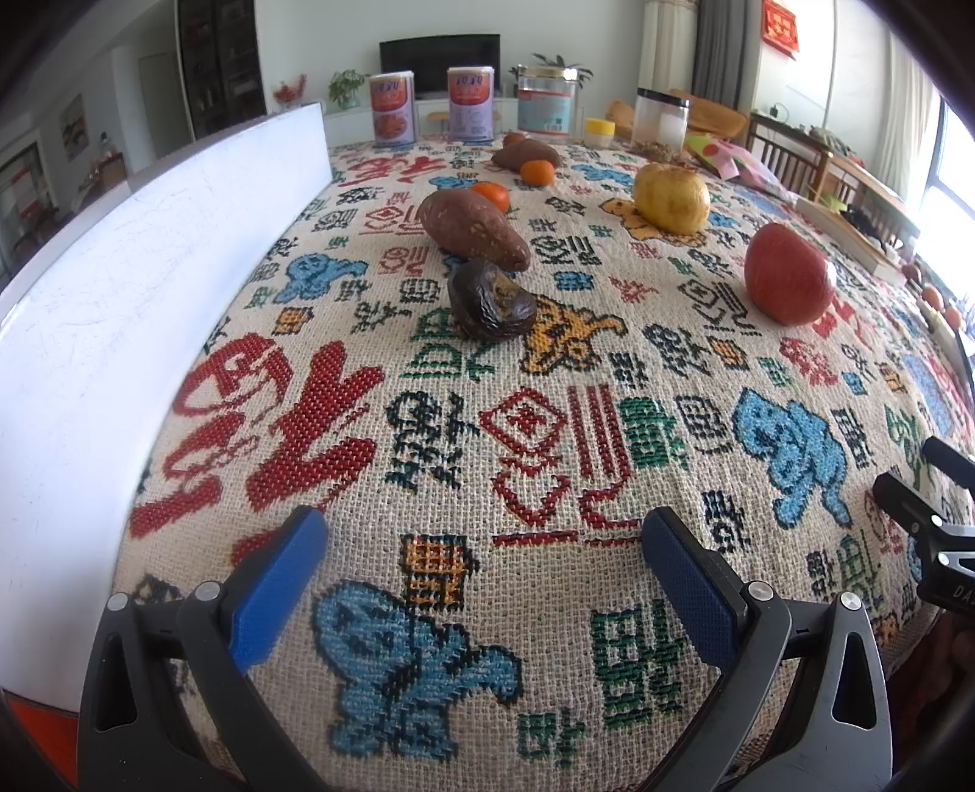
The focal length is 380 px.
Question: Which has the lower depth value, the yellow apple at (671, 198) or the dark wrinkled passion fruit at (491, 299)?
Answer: the dark wrinkled passion fruit

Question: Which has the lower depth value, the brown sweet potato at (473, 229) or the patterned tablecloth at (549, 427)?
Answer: the patterned tablecloth

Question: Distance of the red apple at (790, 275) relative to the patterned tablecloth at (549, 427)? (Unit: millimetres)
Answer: 173 millimetres

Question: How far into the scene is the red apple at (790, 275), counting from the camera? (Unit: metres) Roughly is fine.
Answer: 0.15 metres

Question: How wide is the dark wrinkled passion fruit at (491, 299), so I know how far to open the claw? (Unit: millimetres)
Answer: 39 millimetres

